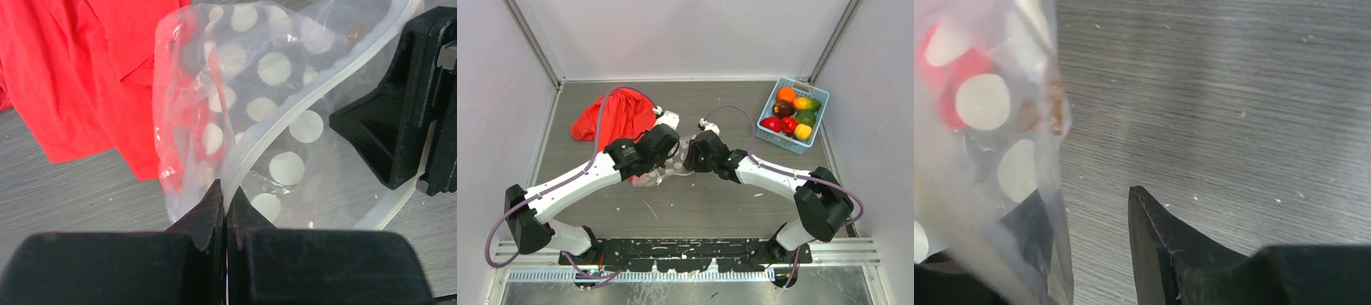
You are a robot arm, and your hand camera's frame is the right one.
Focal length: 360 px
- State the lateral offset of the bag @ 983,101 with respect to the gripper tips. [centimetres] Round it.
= 8 left
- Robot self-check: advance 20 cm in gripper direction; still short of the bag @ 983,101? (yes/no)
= No
